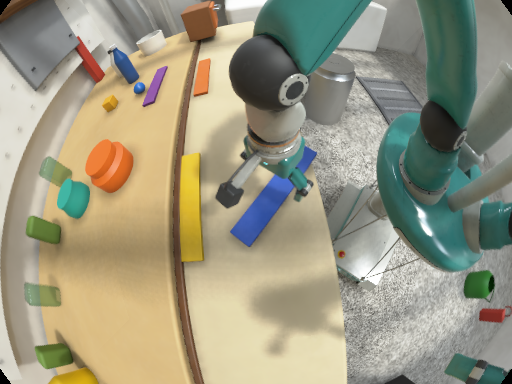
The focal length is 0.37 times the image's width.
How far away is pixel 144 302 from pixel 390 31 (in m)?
4.092

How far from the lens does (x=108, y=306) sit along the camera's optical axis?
0.985ft

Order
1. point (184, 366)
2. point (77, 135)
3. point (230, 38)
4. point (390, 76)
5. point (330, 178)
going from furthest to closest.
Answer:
1. point (390, 76)
2. point (330, 178)
3. point (230, 38)
4. point (77, 135)
5. point (184, 366)

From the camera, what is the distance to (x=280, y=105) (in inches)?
5.54

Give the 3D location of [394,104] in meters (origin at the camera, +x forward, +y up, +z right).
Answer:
(1.502, 0.958, 1.517)

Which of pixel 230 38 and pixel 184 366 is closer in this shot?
pixel 184 366

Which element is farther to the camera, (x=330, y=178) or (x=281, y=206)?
(x=330, y=178)

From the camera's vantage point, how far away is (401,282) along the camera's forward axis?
94.1cm

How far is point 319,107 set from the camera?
1317 millimetres

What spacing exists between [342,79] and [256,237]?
1.230 m

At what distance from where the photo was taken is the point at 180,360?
9.94 inches

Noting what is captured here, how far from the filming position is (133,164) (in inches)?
17.32

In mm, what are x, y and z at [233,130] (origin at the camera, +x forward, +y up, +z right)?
(475, 163, -59)

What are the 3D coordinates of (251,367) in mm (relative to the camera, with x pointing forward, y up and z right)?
(264, -358, -9)

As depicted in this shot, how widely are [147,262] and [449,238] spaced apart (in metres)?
0.731

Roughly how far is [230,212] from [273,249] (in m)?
0.119

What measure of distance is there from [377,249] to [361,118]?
1219 mm

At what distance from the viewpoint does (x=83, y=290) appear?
0.316 metres

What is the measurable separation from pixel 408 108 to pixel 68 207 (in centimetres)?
270.7

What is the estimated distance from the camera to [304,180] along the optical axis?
285mm

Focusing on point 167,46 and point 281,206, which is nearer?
point 281,206

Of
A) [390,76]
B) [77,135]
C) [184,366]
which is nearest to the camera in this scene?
[184,366]

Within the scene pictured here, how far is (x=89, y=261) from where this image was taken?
0.347 m
